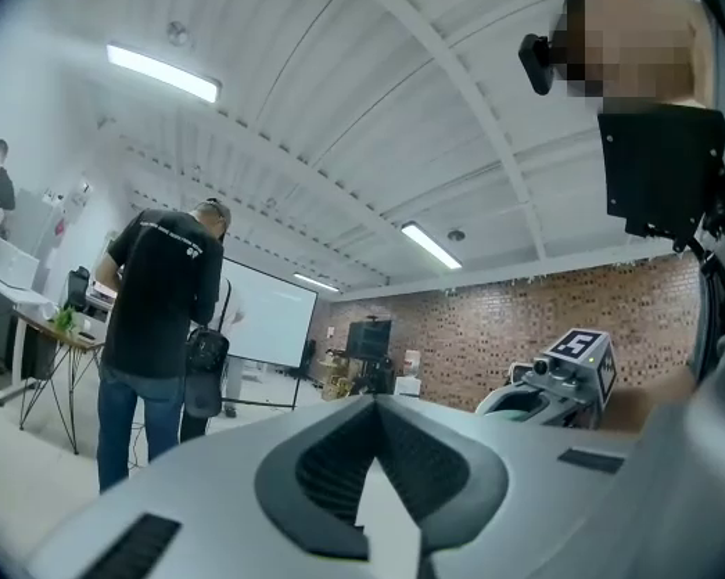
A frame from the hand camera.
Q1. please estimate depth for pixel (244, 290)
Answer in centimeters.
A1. 236 cm.

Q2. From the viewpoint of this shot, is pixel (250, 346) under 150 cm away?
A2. No.

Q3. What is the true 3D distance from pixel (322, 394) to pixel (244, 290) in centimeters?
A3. 369 cm.

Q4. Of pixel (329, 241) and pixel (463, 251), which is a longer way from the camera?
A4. Pixel (329, 241).

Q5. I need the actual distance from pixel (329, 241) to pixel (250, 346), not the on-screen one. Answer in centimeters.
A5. 285 cm.

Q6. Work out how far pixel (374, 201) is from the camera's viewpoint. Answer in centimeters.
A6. 299 cm.

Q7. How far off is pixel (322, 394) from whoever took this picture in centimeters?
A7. 493 cm.

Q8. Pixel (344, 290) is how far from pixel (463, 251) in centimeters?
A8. 419 cm.

